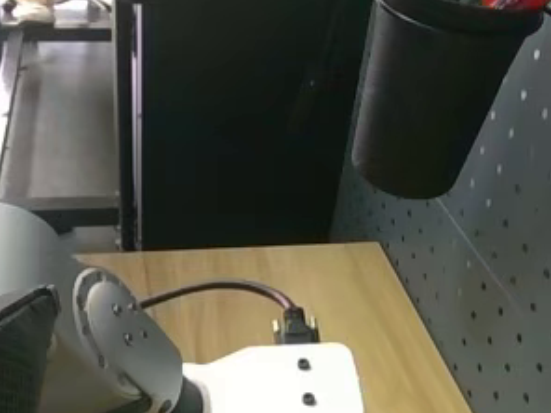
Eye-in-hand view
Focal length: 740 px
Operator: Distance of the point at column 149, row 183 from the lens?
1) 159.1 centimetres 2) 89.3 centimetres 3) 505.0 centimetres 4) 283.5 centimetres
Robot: 2
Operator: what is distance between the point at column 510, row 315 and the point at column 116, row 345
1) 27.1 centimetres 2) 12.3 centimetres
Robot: 1
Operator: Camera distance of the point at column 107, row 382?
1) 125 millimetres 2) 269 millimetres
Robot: 2
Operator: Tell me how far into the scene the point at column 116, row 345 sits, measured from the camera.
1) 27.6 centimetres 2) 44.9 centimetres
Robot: 1
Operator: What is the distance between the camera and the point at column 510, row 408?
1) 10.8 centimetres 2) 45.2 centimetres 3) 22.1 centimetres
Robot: 2
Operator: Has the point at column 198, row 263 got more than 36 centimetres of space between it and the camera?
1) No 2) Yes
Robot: 2
